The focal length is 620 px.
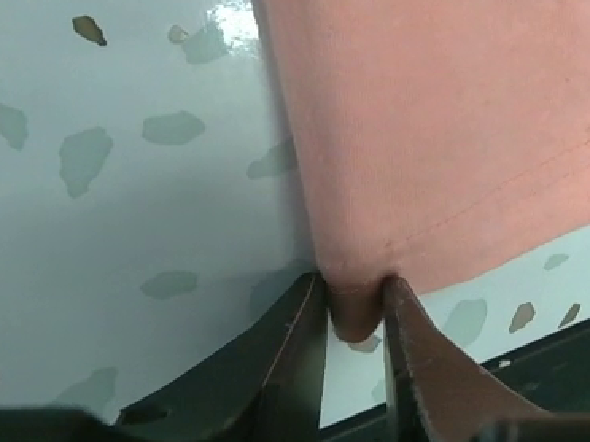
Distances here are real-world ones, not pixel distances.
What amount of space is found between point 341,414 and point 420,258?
55 mm

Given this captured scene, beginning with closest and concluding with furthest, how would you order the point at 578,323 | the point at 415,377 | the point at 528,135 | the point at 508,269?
the point at 415,377 < the point at 528,135 < the point at 508,269 < the point at 578,323

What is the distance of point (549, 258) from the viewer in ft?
0.58

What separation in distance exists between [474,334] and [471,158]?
2.44 inches

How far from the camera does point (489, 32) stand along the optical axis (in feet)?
0.43

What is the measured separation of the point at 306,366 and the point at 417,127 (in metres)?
0.06

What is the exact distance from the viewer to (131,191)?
0.420ft

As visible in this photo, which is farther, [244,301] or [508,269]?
[508,269]

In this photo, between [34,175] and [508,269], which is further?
[508,269]

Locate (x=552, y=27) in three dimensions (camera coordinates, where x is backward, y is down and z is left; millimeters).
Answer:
(-135, -45, -60)

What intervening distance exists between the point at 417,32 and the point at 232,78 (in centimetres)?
3.9

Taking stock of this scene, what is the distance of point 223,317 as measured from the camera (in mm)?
149

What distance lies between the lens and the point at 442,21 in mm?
126

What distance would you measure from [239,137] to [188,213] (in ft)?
0.06

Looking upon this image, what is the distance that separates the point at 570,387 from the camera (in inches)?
8.01

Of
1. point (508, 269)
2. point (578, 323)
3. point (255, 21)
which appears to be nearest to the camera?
point (255, 21)

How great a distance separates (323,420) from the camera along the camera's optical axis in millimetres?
175

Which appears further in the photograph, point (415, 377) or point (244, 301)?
point (244, 301)

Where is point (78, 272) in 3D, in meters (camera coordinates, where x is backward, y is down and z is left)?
(-0.133, 0.010, 0.043)

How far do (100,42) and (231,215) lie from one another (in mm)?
44

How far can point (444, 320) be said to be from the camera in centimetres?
17.3

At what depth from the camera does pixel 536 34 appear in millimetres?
134

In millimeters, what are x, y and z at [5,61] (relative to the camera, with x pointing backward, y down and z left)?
(-111, -27, 48)
